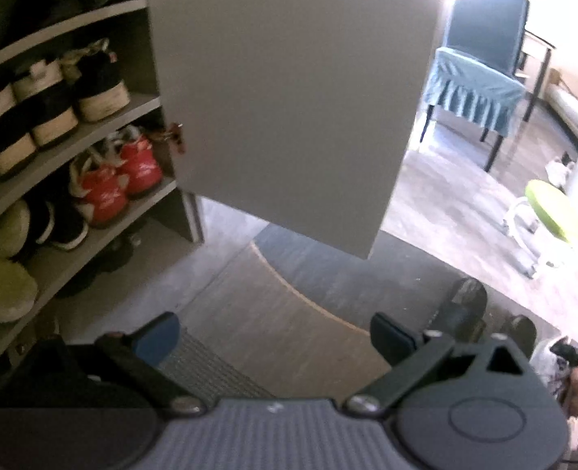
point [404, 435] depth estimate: 47 mm.
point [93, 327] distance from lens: 531 mm.
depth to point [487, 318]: 606 mm.
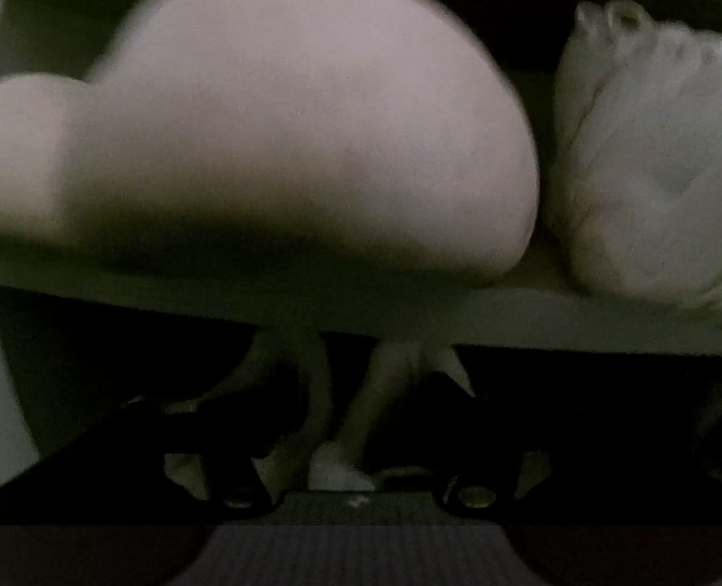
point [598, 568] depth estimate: 39 mm.
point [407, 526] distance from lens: 54 mm.
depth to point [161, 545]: 46 mm.
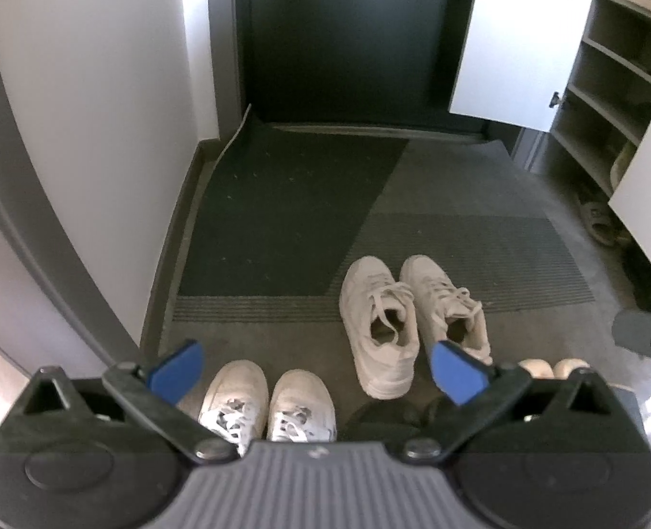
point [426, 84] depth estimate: 1029 mm.
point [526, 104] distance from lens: 878 mm.
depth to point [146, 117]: 555 mm.
